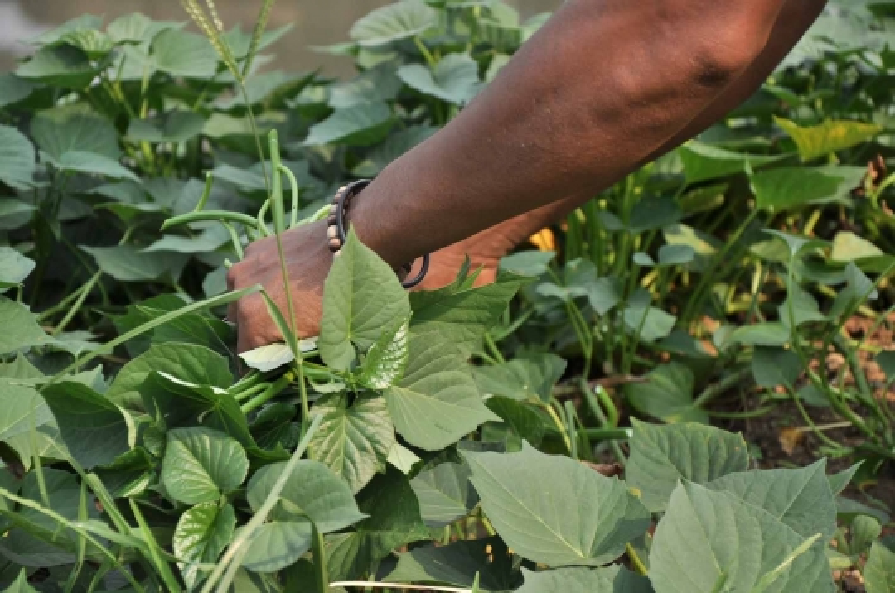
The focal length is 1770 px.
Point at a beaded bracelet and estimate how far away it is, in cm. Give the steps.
Pixel: (340, 229)
Edges: (333, 204), (418, 284)
Size in the image = sqrt((418 - 333)^2 + (284 - 204)^2) = 117 px
Physical size ≈ 7.8 cm
Depth = focal length * physical size / size in the image = 1770 * 7.8 / 117 = 118.0 cm
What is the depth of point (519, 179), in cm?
111.2
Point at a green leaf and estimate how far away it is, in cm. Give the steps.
Pixel: (556, 507)
Edges: (473, 476), (642, 534)
Size in the image = sqrt((642 - 473)^2 + (534 - 476)^2) = 179 px
Physical size ≈ 10.6 cm
Depth = focal length * physical size / size in the image = 1770 * 10.6 / 179 = 104.8 cm
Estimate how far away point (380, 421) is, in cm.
108.8
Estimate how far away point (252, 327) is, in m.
1.168
